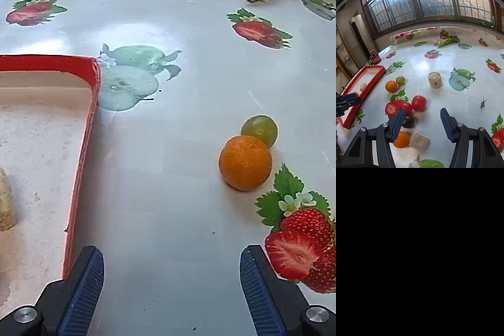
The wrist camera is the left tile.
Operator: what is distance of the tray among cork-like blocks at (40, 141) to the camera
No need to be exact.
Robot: around 8 inches
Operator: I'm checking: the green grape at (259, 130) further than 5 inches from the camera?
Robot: yes
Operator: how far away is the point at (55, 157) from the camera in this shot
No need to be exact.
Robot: around 8 inches
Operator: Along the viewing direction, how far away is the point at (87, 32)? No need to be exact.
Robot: around 12 inches
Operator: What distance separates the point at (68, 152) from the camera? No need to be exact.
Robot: around 8 inches
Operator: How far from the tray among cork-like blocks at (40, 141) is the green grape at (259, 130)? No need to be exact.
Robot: around 6 inches
